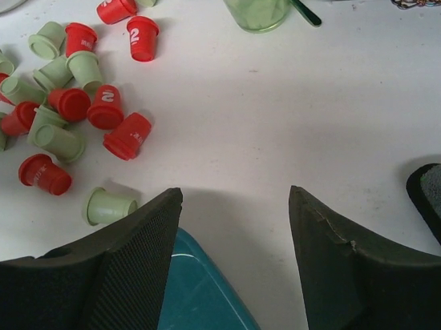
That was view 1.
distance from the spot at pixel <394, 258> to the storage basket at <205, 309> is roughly 21.8 cm
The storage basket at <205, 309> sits 25.4 cm from the camera.
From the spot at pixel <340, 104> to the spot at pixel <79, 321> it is 27.5 cm.
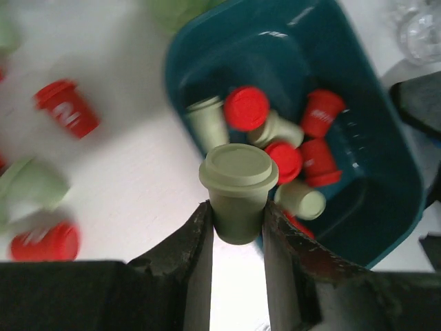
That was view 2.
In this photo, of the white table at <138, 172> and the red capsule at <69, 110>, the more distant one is the white table.
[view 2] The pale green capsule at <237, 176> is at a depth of 11.5 cm.
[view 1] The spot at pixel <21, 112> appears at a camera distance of 35.5 cm.
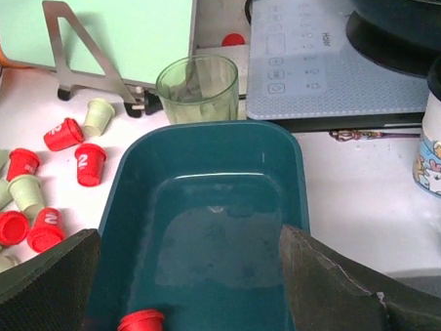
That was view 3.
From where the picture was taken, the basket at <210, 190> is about 39.5 cm away.
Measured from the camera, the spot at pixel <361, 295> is 8.2 cm away.
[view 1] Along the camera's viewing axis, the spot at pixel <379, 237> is 8.5 cm out.
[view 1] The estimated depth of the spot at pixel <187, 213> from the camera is 29.1 cm.
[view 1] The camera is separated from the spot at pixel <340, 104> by 28.5 cm.
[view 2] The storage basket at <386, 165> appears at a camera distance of 26.5 cm.
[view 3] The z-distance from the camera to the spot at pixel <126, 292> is 32.1 cm.
